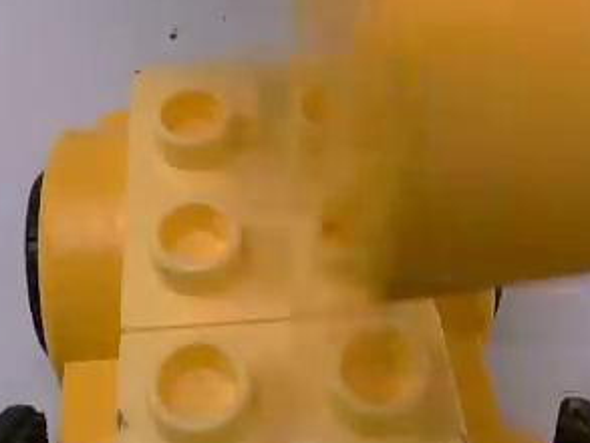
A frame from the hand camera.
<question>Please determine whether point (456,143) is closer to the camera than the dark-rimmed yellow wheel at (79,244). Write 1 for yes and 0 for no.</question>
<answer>1</answer>
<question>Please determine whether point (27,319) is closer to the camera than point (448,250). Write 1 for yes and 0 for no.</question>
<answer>0</answer>
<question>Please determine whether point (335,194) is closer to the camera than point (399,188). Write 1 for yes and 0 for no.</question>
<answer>0</answer>
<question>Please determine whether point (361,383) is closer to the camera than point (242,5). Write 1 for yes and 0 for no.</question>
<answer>1</answer>
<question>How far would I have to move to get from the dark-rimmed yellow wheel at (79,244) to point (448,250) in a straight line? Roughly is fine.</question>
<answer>0.05 metres</answer>
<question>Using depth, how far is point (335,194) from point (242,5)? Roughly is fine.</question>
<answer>0.09 metres</answer>
